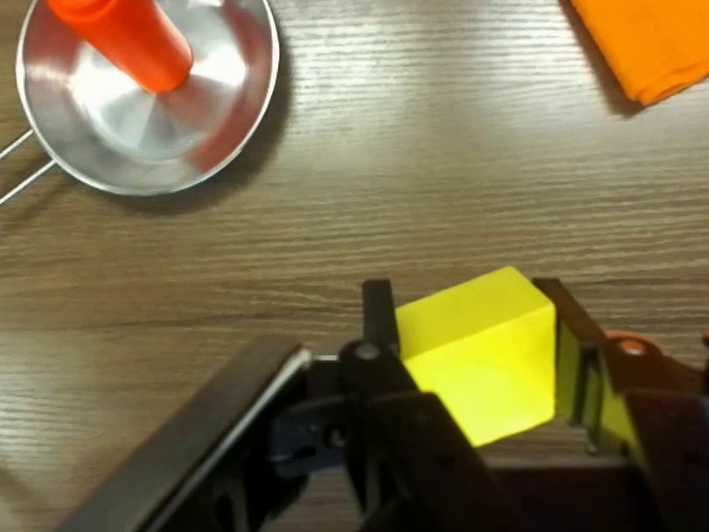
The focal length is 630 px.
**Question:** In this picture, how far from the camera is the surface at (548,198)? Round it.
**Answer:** around 32 cm

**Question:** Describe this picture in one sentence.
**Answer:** A black gripper holds a yellow block above a wood-grain surface, with a metal pan containing an orange-red object at the upper left and a folded orange cloth at the upper right.

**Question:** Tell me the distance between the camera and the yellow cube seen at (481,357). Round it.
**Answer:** around 15 cm

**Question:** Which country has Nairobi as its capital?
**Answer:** Kenya

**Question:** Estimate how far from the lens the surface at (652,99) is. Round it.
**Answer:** around 31 cm

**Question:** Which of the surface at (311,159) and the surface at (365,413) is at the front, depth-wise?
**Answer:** the surface at (365,413)

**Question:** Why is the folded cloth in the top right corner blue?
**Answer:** The cloth in the top right corner is orange, not blue.

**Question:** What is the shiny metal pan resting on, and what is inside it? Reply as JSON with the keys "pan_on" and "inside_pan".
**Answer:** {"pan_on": "wood-grain surface", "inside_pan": "orange-red object"}

